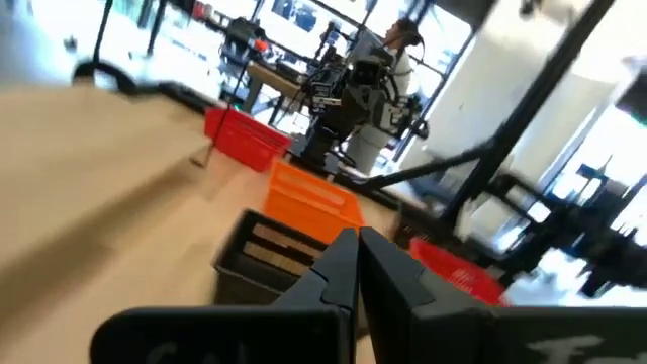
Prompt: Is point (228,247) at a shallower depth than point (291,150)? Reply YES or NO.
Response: YES

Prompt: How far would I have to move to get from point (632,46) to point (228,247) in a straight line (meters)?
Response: 4.30 m

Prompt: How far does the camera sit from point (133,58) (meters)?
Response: 3.20 m

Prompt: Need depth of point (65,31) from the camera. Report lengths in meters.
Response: 2.91 m

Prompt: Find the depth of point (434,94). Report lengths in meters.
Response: 3.80 m

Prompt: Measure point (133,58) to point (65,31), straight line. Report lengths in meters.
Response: 0.55 m

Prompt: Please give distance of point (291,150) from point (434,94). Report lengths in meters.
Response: 3.48 m

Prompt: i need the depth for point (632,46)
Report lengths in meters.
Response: 3.08 m

